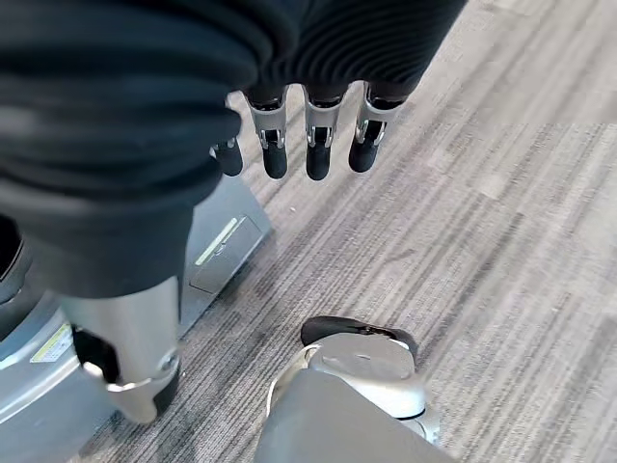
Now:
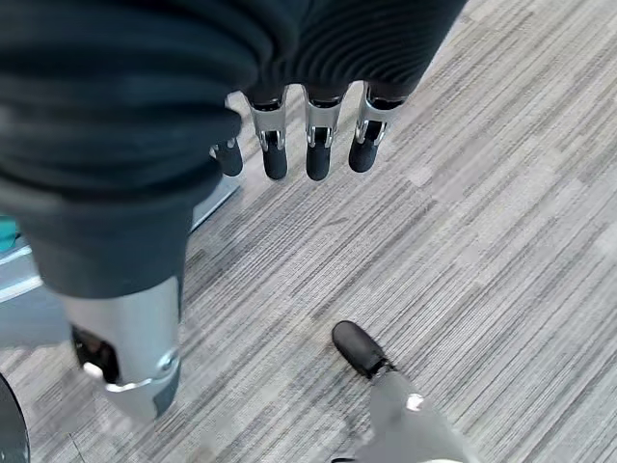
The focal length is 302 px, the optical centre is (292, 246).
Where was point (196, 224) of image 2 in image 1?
[223, 282]
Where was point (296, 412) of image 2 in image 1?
out of view
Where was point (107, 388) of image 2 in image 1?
on the gripper
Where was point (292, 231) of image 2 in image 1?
[346, 274]
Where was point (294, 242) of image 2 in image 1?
[352, 289]
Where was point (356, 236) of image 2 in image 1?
[431, 272]
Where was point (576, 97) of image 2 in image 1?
out of view
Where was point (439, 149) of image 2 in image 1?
[507, 154]
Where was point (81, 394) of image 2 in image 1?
out of view
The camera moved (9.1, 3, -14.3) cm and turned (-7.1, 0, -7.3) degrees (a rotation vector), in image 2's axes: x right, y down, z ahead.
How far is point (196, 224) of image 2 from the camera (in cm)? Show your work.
In image 1: (223, 282)
Lens distortion: small
Corrected for the turn = (223, 282) rotated by (7.1, 0, 7.3) degrees = (222, 236)
Shift in x = 222 − 196 = 26 px
Pixels from centre = 222 − 292 = -70 px
Depth = (focal length × move right − pixels from centre × move ahead) ÷ shift = (302 × 9.1 − (-70) × (-14.3)) ÷ 26 = (2748.2 − 1001) ÷ 26 = 1747.2 ÷ 26 = 67.2 cm
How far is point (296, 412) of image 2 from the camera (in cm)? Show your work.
In image 1: out of view, so can't triangulate
Depth by eye ≈ 58.2 cm
